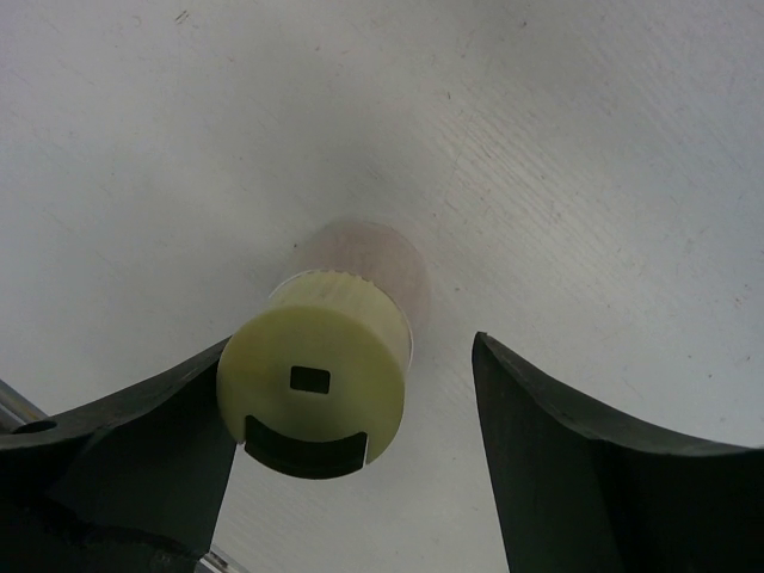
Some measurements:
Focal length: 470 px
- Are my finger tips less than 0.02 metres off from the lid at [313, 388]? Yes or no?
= No
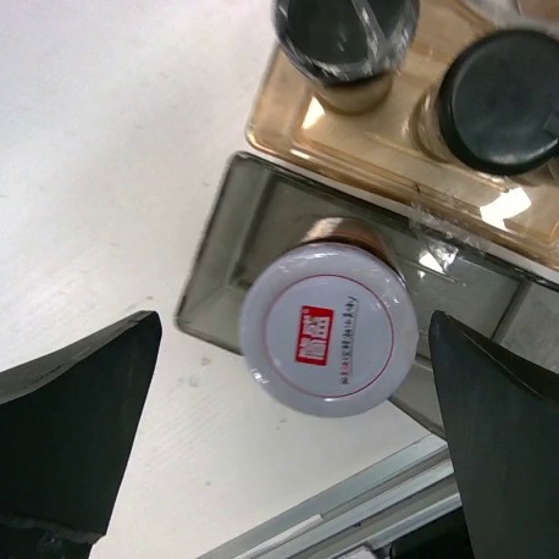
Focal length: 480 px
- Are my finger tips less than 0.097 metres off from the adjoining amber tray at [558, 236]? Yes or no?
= No
